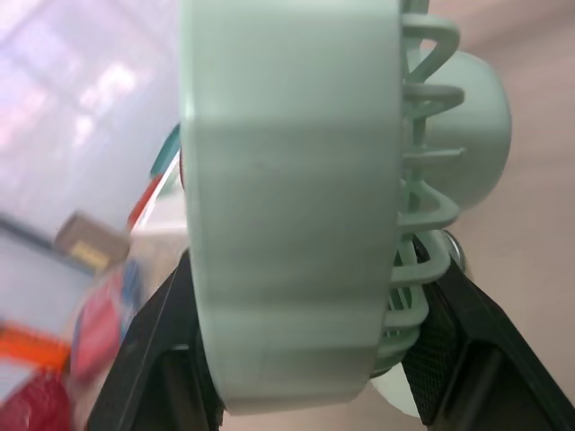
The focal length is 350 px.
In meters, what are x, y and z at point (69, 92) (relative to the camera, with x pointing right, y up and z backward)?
(-0.467, 0.261, -0.742)

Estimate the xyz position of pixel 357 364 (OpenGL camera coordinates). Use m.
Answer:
(0.012, -0.026, -0.062)

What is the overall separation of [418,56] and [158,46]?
3.177ft

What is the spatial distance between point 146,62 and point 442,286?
0.957 meters

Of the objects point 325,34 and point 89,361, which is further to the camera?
point 89,361

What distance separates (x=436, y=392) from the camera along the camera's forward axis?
0.065 metres

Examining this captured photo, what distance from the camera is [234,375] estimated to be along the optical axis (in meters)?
0.060

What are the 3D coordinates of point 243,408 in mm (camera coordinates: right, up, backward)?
(-9, -36, -66)

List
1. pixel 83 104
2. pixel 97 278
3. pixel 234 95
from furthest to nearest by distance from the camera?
pixel 83 104 → pixel 97 278 → pixel 234 95

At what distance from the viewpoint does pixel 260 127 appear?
5.6 centimetres

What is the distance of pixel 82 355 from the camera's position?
45.2 centimetres

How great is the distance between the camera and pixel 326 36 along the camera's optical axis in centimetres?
5.8

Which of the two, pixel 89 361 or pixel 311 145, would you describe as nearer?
pixel 311 145

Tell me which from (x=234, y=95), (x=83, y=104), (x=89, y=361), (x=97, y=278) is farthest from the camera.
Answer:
(x=83, y=104)

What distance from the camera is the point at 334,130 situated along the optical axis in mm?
58

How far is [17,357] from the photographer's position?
0.448 metres

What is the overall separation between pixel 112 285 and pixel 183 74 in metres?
0.516

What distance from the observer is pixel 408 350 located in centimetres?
7.4

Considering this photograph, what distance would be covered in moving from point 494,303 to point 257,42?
6.3 centimetres

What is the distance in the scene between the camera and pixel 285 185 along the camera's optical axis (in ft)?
0.191

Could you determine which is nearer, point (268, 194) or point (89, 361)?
point (268, 194)

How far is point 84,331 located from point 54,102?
50.8cm

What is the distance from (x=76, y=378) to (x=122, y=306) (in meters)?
0.110
